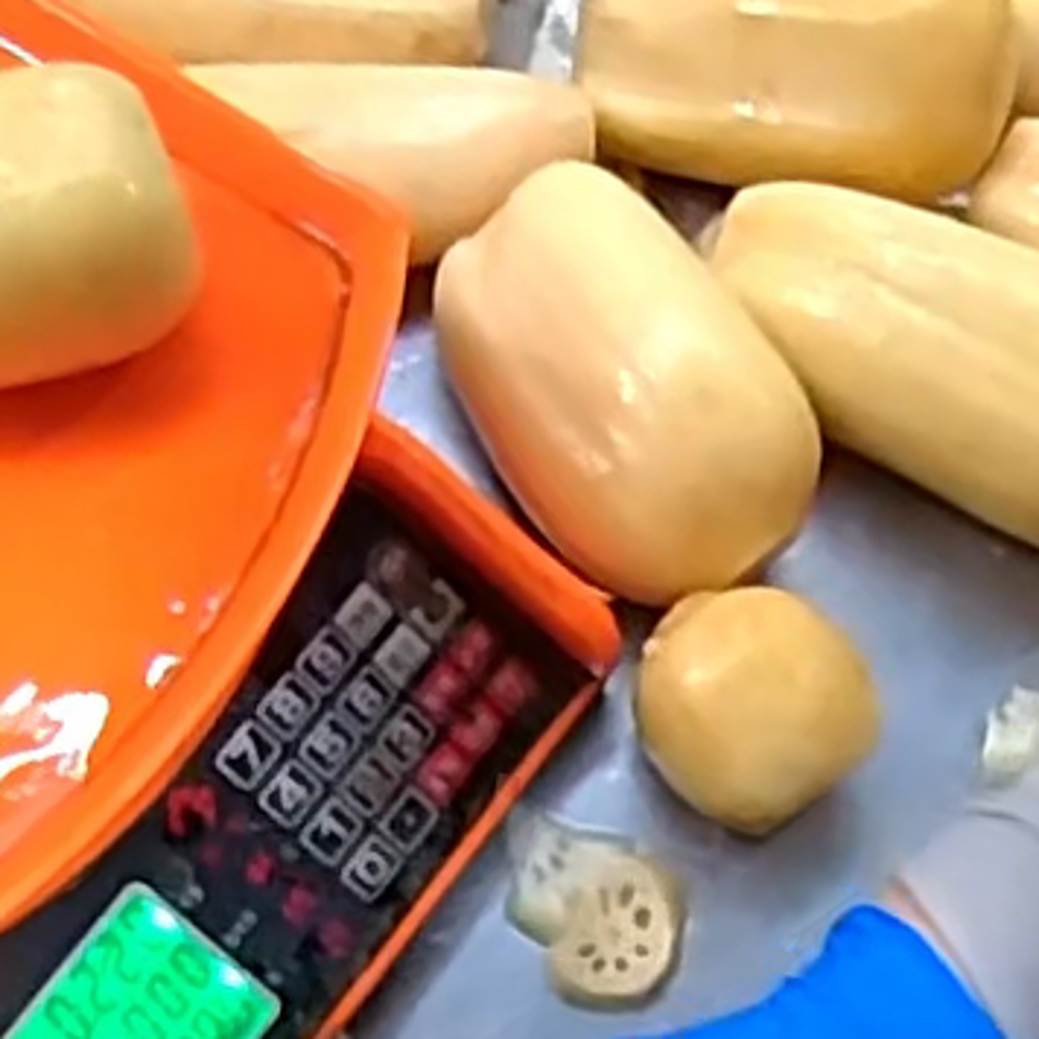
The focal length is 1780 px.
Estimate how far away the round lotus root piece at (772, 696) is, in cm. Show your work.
Edges: (759, 583), (759, 839)
Real size ≈ 7.3 cm
Size in the image = 839 - 583 = 256 px
Depth = focal length * real size / size in the image = 1780 * 7.3 / 256 = 50.8 cm
